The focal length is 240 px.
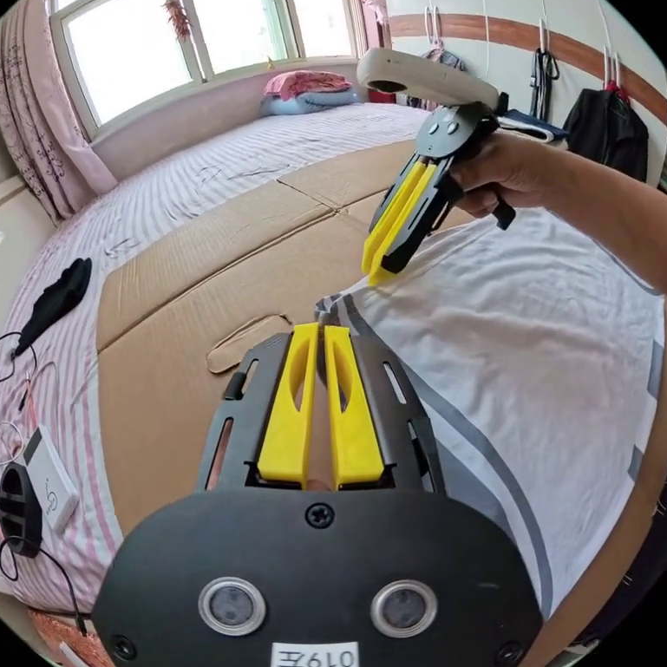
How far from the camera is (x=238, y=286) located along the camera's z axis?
395 millimetres

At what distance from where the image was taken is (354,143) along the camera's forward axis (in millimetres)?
883

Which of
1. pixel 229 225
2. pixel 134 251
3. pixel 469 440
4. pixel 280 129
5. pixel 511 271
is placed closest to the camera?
pixel 469 440

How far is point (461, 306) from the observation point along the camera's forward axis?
1.049ft

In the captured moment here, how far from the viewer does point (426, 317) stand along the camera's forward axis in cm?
31.6

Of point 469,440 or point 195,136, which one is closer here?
point 469,440

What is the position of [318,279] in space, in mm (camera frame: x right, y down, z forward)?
(-23, -86, 382)

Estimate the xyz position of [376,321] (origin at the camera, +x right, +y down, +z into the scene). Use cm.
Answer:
(5.8, -1.6, 32.1)

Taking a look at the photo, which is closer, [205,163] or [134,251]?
[134,251]

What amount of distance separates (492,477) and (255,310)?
379 millimetres

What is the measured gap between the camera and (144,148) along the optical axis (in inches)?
52.71

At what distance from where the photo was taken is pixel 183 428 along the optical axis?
265 mm

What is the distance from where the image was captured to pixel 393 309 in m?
0.330

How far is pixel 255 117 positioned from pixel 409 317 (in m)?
2.678

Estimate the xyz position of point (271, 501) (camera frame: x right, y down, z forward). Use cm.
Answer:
(-1.4, 4.1, 5.0)

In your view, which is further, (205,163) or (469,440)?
(205,163)

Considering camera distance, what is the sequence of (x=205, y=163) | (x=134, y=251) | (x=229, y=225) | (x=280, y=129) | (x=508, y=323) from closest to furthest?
1. (x=508, y=323)
2. (x=229, y=225)
3. (x=134, y=251)
4. (x=205, y=163)
5. (x=280, y=129)

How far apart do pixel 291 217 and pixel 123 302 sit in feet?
1.420

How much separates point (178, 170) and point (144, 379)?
4.732 feet

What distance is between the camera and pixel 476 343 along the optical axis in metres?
0.285

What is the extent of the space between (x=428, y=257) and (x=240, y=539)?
421mm

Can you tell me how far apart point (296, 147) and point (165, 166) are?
3.748 ft

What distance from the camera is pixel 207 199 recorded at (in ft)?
2.337
